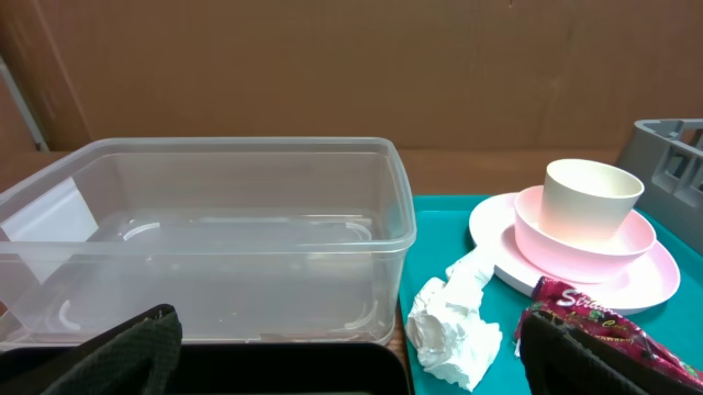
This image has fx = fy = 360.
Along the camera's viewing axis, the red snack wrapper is 9.9 in out.
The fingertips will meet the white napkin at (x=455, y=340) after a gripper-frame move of 2.5 in right, 4.1 in down and 3.5 in forward.
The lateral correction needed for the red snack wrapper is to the right.
